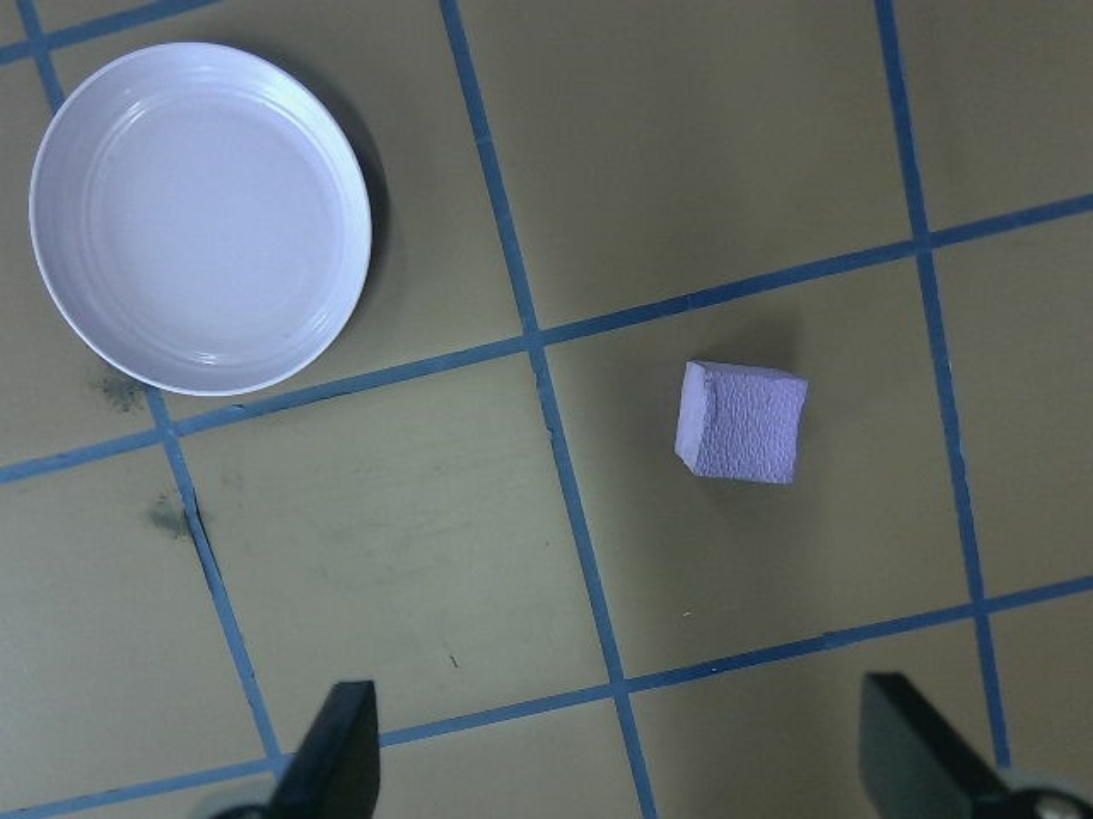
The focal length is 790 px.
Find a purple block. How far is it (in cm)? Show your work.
Position in the image: (738, 410)
Opposite edges: (733, 476), (747, 366)
Size in the image = sqrt((747 - 733)**2 + (476 - 366)**2) = 111 px
Real size ~ 6.1 cm
Distance = focal length * real size / size in the image = 790 * 6.1 / 111 = 43.4 cm
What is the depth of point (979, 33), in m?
0.45
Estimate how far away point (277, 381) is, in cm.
46.7
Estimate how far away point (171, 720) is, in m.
0.54
